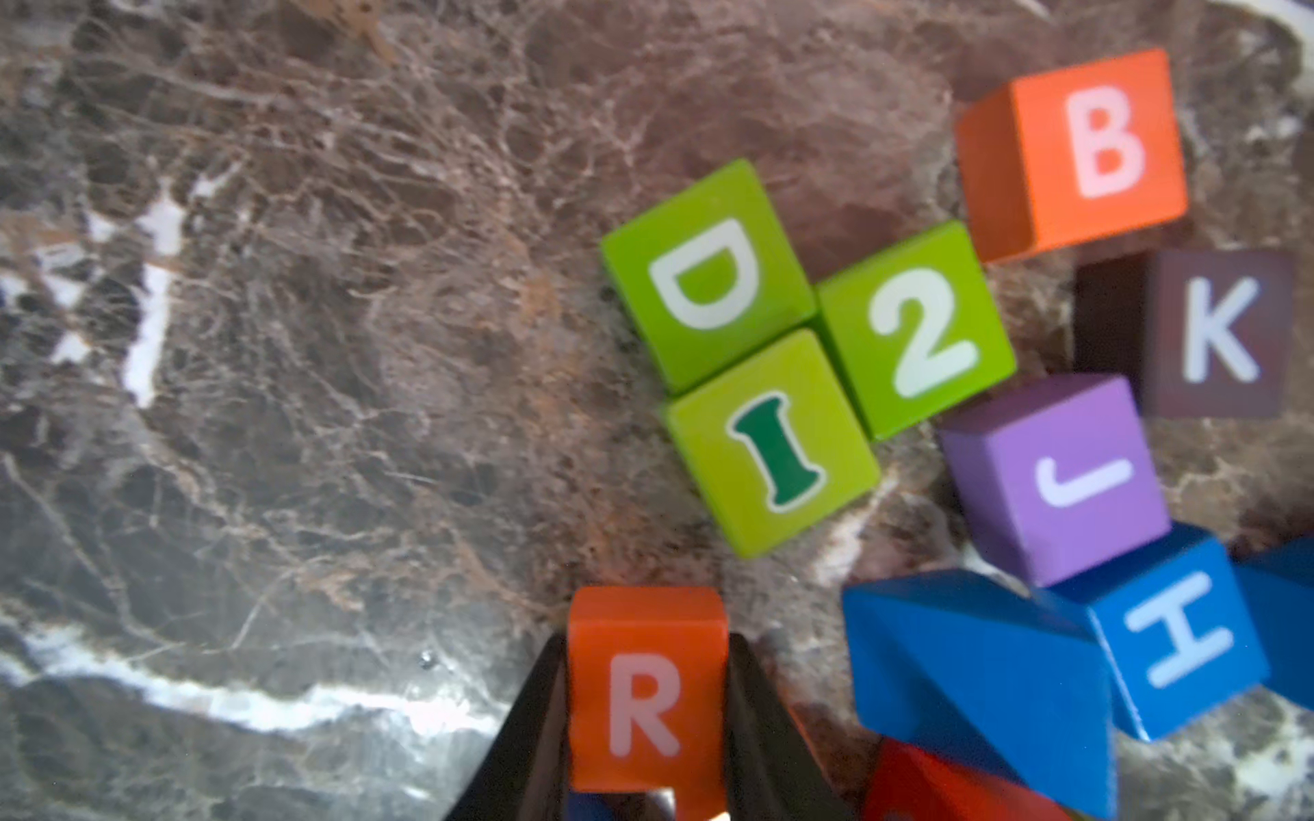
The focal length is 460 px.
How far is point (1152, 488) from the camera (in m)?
0.086
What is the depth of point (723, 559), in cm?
9.9
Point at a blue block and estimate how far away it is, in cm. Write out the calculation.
Pixel: (978, 674)
Opposite edges: (956, 760), (1020, 597)
Size in the image = √((1020 - 956)² + (760 - 597)²) = 175 px
Actual size ≈ 3.2 cm
Depth = focal length · actual size / size in the image = 460 · 3.2 / 175 = 8.4 cm
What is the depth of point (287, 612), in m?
0.095
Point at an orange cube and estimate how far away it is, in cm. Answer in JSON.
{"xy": [645, 637], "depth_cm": 8.3}
